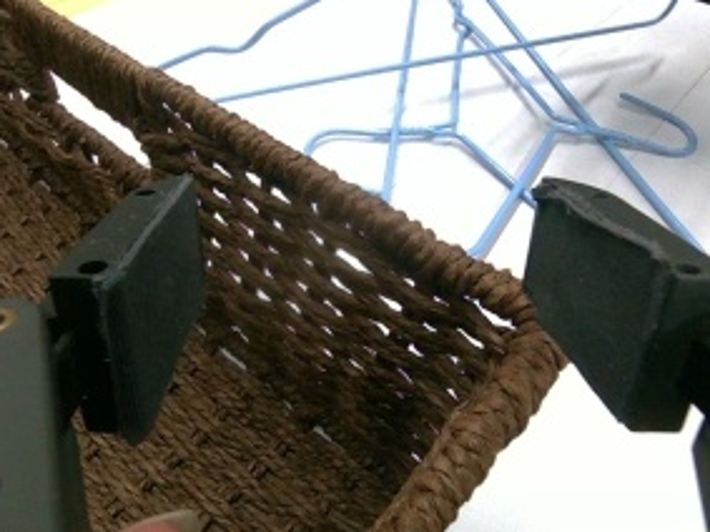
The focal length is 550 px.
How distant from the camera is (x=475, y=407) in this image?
0.333 feet

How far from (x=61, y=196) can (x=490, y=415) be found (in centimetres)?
26.1

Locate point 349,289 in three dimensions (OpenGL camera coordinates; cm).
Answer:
(-0.2, -0.7, -15.4)

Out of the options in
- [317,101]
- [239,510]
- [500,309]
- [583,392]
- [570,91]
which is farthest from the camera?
[570,91]

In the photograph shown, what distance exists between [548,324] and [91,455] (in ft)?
0.57

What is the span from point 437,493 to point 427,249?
5.6cm

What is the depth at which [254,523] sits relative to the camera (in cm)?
18.9

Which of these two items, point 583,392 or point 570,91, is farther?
point 570,91

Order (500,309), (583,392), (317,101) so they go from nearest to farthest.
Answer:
1. (500,309)
2. (583,392)
3. (317,101)

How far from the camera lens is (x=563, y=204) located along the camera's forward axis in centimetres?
9.9

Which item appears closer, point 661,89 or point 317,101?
point 317,101

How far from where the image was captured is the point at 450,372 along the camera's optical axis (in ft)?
0.47

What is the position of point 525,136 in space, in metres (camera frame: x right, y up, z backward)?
(0.110, 0.084, -0.357)

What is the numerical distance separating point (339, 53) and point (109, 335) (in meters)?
0.37

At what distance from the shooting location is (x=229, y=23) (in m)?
0.42

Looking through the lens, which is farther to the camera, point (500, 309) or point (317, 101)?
point (317, 101)

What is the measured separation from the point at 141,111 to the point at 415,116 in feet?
0.71

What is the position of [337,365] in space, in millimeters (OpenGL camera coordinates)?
(-6, -32, -176)

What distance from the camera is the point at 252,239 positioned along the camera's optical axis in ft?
0.57

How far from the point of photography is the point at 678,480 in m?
0.22

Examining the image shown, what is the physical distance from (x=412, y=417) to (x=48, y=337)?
11.5 centimetres

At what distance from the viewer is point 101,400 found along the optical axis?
8.0 cm

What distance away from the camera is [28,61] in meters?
0.22
